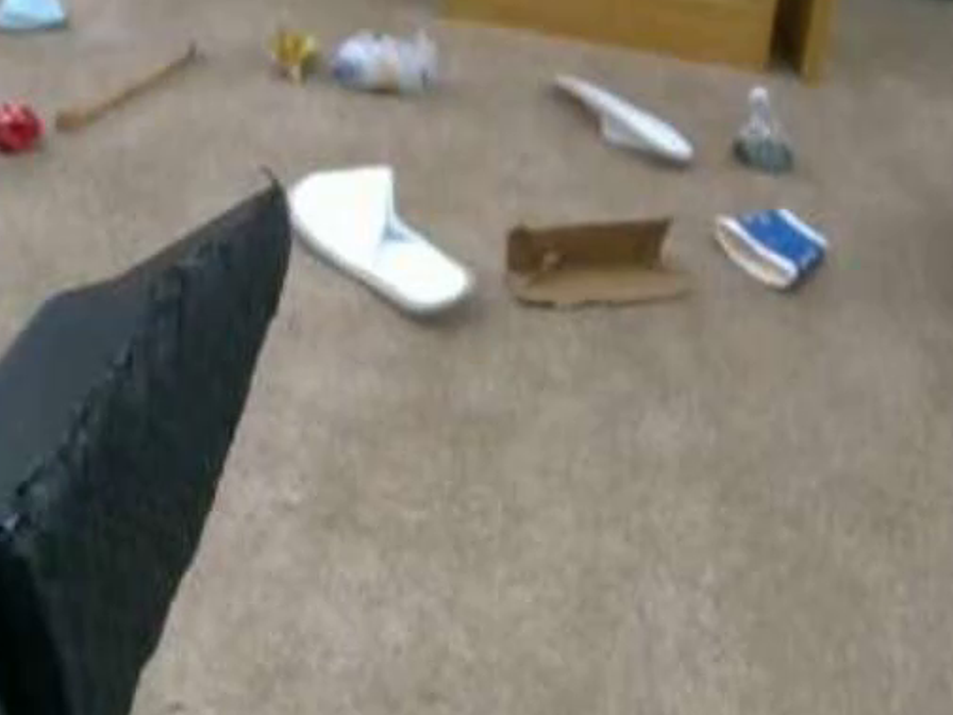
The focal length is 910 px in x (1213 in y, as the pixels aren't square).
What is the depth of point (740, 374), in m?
0.959
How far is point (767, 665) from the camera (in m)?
0.691
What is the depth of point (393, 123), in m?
1.273
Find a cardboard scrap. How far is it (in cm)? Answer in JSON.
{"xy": [567, 265], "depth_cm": 103.3}
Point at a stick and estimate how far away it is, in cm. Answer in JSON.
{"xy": [70, 117], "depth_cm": 113.0}
